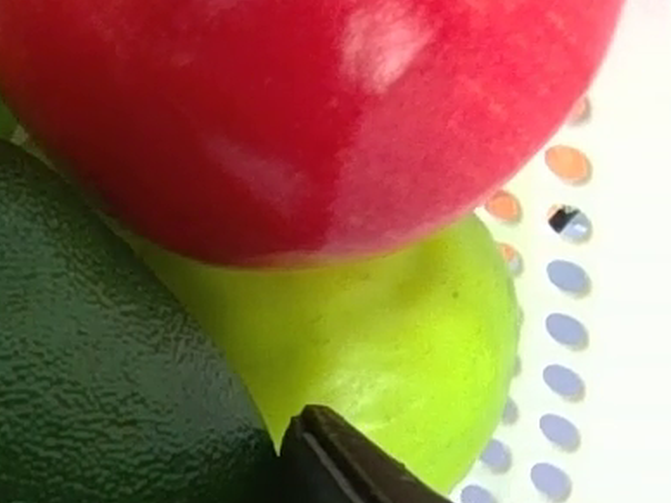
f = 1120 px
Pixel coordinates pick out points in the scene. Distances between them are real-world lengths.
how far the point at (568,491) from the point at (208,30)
About 14.9 centimeters apart.
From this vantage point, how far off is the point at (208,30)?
Close to 11.1 centimeters.
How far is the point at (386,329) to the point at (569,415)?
It comes to 6.9 centimeters.
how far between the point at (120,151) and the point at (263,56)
Best guess: 2.0 centimeters.
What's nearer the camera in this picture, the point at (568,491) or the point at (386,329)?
The point at (386,329) is nearer the lens.
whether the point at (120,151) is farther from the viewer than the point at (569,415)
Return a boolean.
false
